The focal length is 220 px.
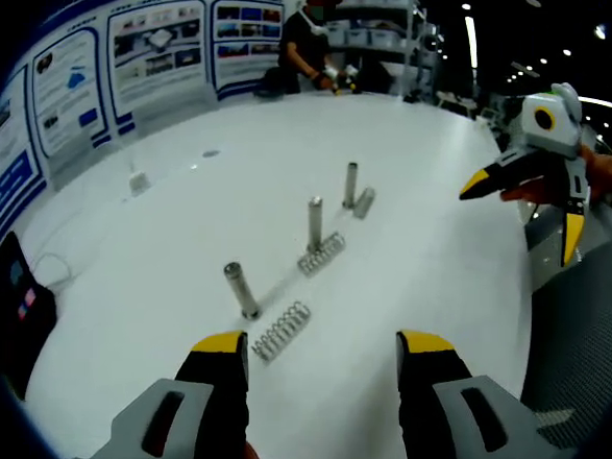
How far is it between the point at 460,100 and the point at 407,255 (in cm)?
596.2

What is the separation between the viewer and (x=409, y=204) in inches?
10.91

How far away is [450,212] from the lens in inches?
10.43

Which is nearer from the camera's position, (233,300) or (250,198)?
(233,300)

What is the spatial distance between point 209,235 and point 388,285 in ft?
0.647

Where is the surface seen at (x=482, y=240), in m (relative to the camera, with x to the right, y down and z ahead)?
(0.229, 0.014, 0.221)

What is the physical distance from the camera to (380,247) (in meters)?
0.219

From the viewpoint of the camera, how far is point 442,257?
20.5cm

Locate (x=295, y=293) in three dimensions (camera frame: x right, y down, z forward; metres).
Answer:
(-0.009, 0.054, 0.182)

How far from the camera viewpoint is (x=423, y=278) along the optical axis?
18.7 centimetres

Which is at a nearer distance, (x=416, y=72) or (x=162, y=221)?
(x=162, y=221)

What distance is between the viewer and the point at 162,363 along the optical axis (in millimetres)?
125

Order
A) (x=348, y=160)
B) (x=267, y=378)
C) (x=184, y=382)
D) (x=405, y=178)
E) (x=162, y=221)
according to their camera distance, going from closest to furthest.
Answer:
(x=184, y=382) → (x=267, y=378) → (x=162, y=221) → (x=405, y=178) → (x=348, y=160)

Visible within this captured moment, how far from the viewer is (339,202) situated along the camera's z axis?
27.9cm

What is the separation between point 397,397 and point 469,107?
586.7 cm

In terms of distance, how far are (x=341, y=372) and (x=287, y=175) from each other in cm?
28.2

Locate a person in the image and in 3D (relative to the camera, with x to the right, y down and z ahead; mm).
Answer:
(304, 42), at (-27, -1176, 1022)

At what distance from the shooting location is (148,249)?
220mm
